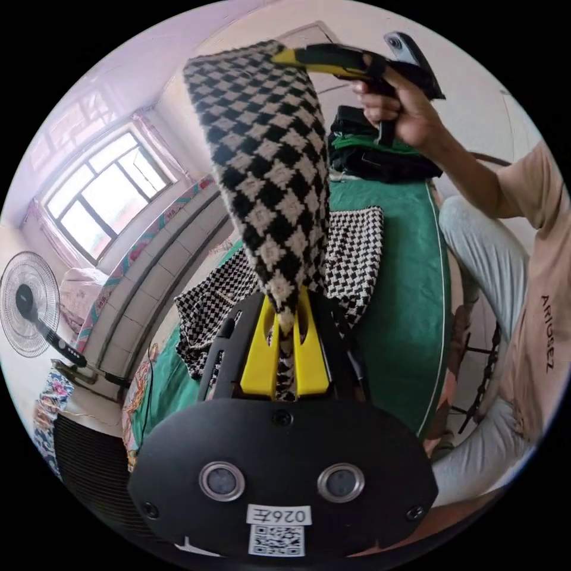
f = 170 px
Question: Tell me how far into the scene the spot at pixel (184, 173) sits, measured from the camera. (in inches) Don't use digits.
Answer: One hundred fourteen inches.

Question: Can you tell how far the spot at pixel (402, 198) is from the camera? (in inches) Don't use digits.
Answer: Twenty inches.

Question: nearer the camera? the spot at pixel (424, 237) or the spot at pixel (160, 346)
Answer: The spot at pixel (424, 237).

Question: From the camera, how far is the spot at pixel (394, 276)? (in inches) Don't use digits.
Answer: Fifteen inches.

Question: Where along the depth axis is the spot at pixel (373, 309), counting from the camera? (in inches) Don't use digits.
Answer: Fourteen inches.

Question: If you stretched a string from the spot at pixel (160, 346) straight to the spot at pixel (394, 276), how long would it be? (in inches) Don't use digits.
Answer: Forty-one inches.

Question: distance from the spot at pixel (424, 237) to the spot at pixel (402, 198)? (in inches) Don't use digits.
Answer: Ten inches.

Question: distance from camera to the spot at pixel (193, 251)? (in inches) Don't use digits.
Answer: Fifty-seven inches.

